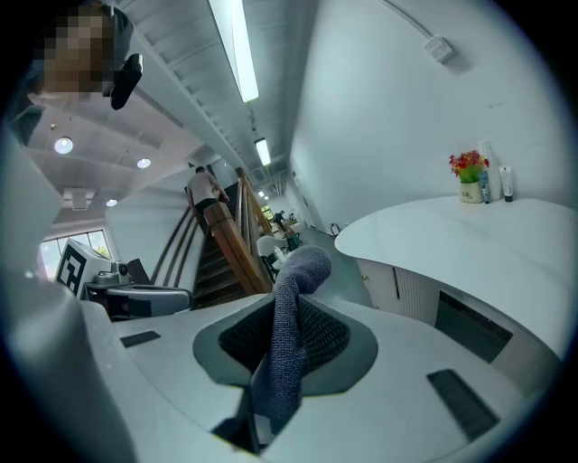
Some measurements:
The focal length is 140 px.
Prompt: Give the depth of the spot at [241, 180] relative to the camera.
[1] 8.34 m
[2] 2.72 m
[3] 4.76 m
[4] 1.56 m
Response: 2

Prompt: distance the spot at [344, 264] and the spot at [165, 208]
[1] 7.19 m
[2] 4.83 m
[3] 3.24 m
[4] 2.17 m
Response: 3

Prompt: depth from camera for the spot at [165, 208]
[1] 3.67 m
[2] 2.04 m
[3] 0.63 m
[4] 1.13 m
Response: 2

Prompt: From where the camera stands, is the spot at [397, 137] or the spot at [368, 184] closer?
[1] the spot at [397, 137]
[2] the spot at [368, 184]
Response: 1

Prompt: Could you tell me how far apart the spot at [241, 180] and the spot at [368, 184] really are?
[1] 2.48 m
[2] 1.57 m
Response: 1

Prompt: How much farther from the camera is the spot at [291, 194] than the spot at [344, 264]?
[1] 4.27 m
[2] 6.20 m
[3] 2.94 m
[4] 9.00 m
Response: 3

